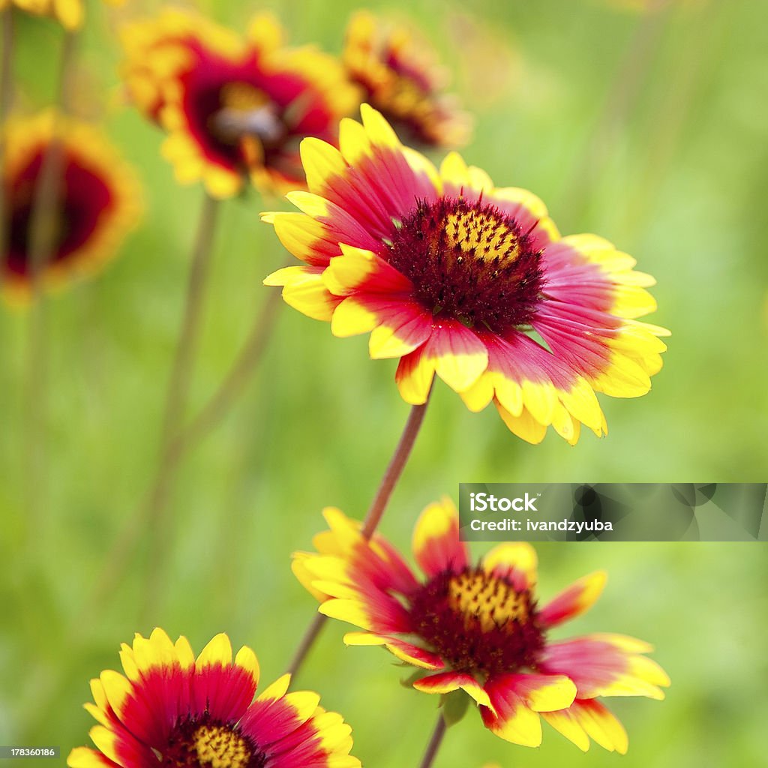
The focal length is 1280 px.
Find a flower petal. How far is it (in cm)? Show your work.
Position in the image: (439, 540)
Endpoints: (436, 503), (441, 572)
Size in pixels = sqrt((441 - 436)^2 + (572 - 503)^2) = 69 px
Physical size ≈ 1.2 cm
Distance from the camera = focal length * physical size / size in pixels = 1280 * 1.2 / 69 = 22.3 cm
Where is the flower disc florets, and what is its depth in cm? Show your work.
Position in the image: (469, 262)
Endpoints: (397, 223), (536, 302)
Size in pixels = sqrt((536 - 397)^2 + (302 - 223)^2) = 160 px
Physical size ≈ 2.5 cm
Distance from the camera = focal length * physical size / size in pixels = 1280 * 2.5 / 160 = 20.0 cm
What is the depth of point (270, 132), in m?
0.28
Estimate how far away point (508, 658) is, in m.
0.20
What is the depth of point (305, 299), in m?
0.18
